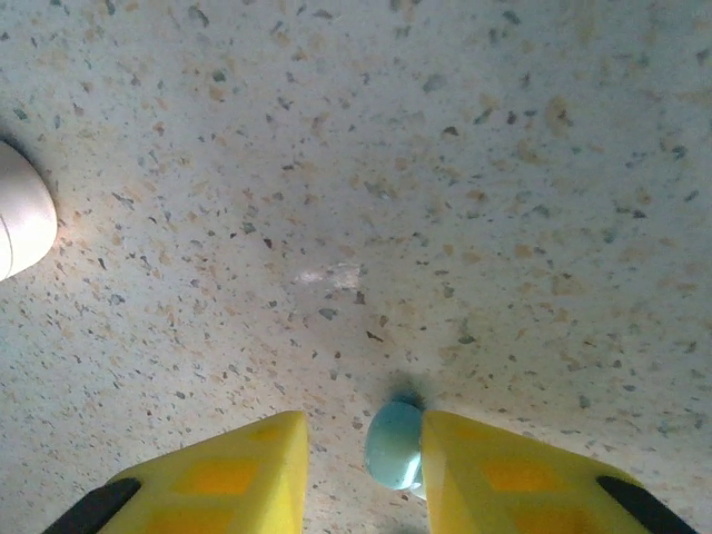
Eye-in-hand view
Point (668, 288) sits 7.2 centimeters from the camera.
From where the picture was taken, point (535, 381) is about 8.9 centimeters away.
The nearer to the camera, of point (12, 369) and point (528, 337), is point (528, 337).
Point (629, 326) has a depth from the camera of 7.7 centimeters.
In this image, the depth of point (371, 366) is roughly 10.4 centimeters.
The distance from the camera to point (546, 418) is 9.2 centimeters.
